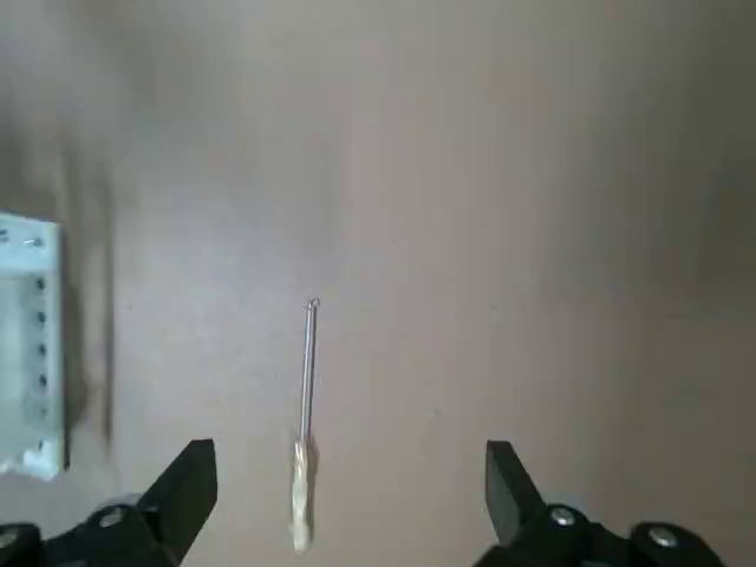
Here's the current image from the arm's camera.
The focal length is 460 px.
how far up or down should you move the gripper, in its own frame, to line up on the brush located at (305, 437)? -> 76 mm down
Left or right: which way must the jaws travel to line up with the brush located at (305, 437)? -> left
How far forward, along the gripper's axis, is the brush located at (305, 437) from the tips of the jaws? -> about 168 mm
